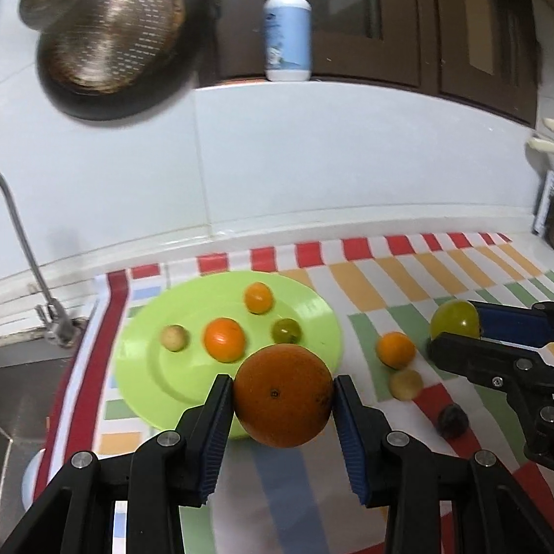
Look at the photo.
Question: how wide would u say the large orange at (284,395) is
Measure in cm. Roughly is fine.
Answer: approximately 4cm

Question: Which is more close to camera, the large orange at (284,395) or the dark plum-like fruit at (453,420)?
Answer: the large orange

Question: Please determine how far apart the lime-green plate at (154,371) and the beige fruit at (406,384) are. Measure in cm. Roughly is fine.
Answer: approximately 22cm

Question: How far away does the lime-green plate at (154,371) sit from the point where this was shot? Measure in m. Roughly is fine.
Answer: approximately 0.26m

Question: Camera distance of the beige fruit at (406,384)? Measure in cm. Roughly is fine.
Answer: approximately 22cm

